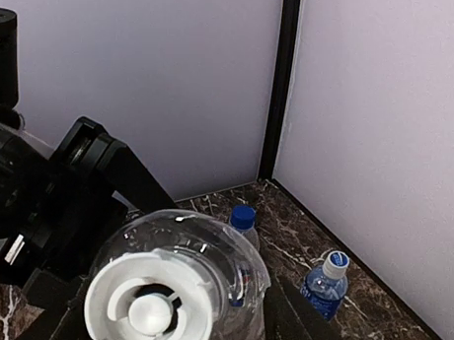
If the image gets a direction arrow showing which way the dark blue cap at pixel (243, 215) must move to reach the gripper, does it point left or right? left
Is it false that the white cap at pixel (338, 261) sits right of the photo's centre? no
